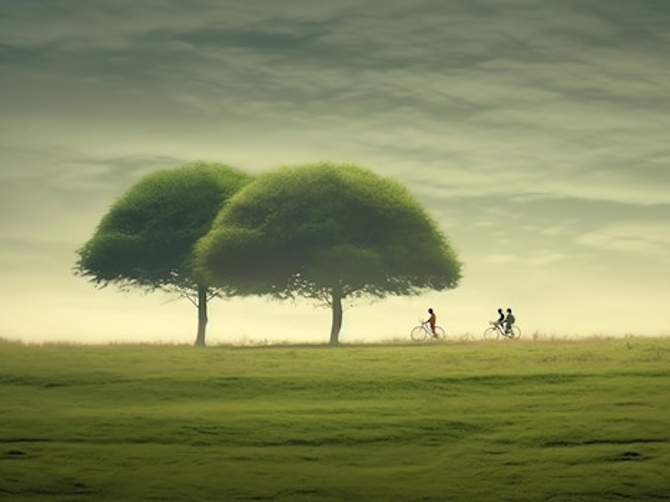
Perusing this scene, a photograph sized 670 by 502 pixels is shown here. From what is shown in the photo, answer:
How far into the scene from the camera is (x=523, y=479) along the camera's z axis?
30530 millimetres

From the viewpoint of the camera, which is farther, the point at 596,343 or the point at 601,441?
the point at 596,343

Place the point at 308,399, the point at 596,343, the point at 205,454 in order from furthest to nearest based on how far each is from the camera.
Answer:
the point at 596,343 → the point at 308,399 → the point at 205,454

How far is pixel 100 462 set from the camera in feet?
105

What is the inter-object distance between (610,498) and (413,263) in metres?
50.4

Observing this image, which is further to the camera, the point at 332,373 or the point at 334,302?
the point at 334,302

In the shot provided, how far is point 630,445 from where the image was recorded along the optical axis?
33534 mm

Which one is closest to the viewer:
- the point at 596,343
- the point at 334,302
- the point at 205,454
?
the point at 205,454

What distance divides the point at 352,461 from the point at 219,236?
47295mm

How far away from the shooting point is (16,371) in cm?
4861

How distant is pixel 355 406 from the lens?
130 ft

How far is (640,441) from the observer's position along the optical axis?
112ft

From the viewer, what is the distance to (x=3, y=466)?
31687mm

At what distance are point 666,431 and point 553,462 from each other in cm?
501

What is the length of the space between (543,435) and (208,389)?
47.1 ft

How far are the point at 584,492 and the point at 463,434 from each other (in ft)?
21.0

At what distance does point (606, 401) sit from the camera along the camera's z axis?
130 ft

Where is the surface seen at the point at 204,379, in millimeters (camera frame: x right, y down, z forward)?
(-5007, 4925, 46237)

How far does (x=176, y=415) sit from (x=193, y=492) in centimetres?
907

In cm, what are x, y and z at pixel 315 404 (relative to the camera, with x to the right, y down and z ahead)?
(-65, 517, 4078)

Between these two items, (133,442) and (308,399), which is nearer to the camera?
(133,442)

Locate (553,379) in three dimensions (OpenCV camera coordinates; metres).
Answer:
(8.02, 4.73, 44.38)

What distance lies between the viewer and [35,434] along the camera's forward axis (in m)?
35.8
